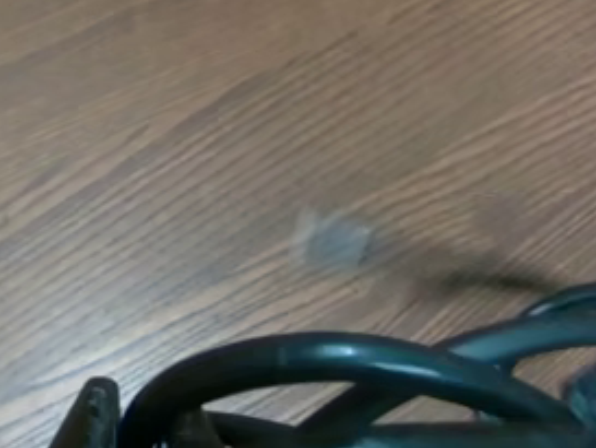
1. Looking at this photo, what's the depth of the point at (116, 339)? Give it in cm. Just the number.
40.6
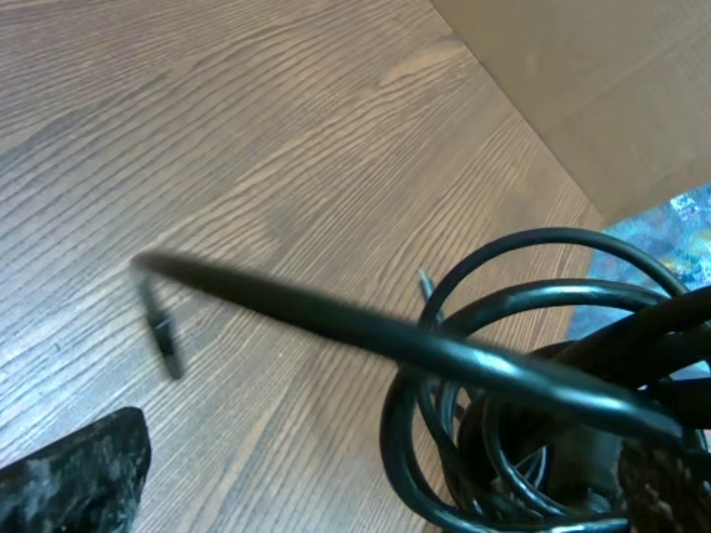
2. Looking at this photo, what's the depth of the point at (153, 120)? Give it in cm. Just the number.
44.0
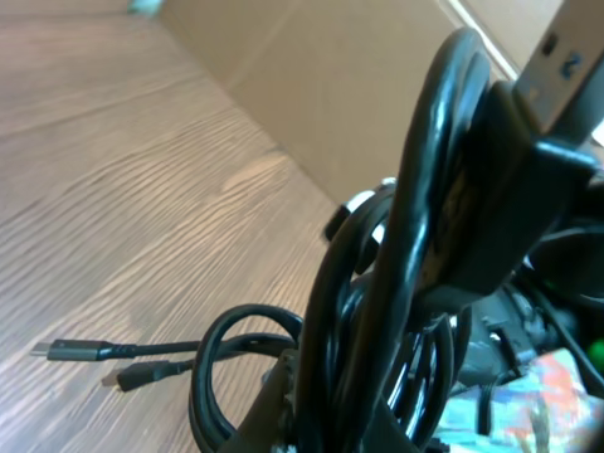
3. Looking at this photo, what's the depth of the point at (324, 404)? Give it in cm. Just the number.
7.7
